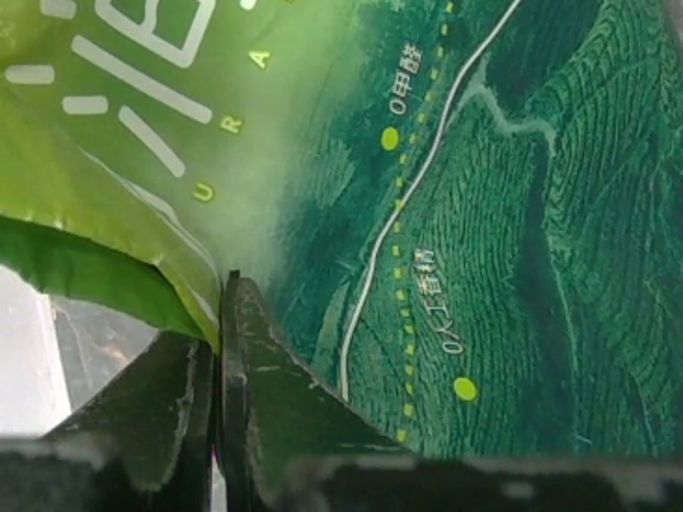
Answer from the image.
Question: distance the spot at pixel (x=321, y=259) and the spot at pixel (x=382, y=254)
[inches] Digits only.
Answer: 0.6

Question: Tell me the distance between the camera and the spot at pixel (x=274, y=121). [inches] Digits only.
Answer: 5.9

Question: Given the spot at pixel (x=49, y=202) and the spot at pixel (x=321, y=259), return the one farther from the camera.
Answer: spot at pixel (x=321, y=259)

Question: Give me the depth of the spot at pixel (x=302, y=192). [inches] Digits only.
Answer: 6.1

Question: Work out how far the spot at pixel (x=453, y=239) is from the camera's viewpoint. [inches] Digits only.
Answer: 7.0

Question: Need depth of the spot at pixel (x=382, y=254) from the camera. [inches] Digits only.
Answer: 6.6

